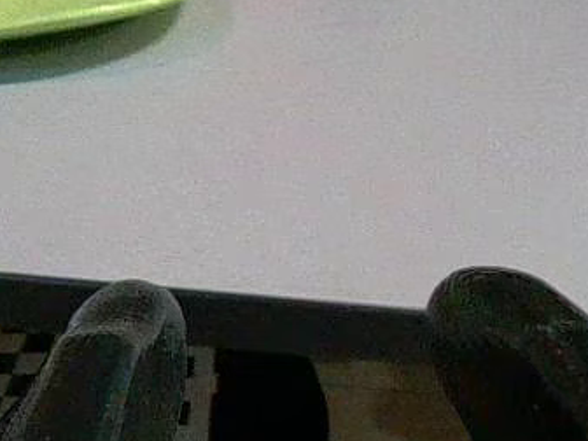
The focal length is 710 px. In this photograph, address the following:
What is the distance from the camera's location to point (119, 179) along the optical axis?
17.3 centimetres

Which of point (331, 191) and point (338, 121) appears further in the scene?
point (338, 121)

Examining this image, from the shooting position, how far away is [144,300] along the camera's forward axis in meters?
0.09

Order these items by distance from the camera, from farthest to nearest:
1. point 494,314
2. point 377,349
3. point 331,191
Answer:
point 331,191, point 377,349, point 494,314

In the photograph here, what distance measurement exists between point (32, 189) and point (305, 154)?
0.231 ft

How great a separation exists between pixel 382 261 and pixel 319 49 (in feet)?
0.36

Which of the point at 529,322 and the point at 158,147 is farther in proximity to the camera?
the point at 158,147

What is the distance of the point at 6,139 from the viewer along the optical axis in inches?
7.19

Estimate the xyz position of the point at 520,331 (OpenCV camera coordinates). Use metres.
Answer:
(0.025, 0.013, 0.080)

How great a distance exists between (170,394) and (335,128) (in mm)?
126

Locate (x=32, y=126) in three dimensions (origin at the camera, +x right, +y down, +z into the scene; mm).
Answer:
(-71, -25, 189)

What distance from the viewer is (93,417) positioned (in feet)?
0.21

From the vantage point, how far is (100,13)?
0.734ft

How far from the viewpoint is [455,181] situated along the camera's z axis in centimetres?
18.8

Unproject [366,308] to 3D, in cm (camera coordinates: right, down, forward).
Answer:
(1.5, 1.8, 14.6)

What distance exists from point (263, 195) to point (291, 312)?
38mm

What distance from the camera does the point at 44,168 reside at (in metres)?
0.17

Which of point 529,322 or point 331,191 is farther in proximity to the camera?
point 331,191

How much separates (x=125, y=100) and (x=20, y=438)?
0.509 feet

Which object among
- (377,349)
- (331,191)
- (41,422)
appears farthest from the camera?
(331,191)

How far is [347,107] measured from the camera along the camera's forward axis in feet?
0.70

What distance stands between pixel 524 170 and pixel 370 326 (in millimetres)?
76

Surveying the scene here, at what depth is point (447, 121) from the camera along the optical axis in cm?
21.4
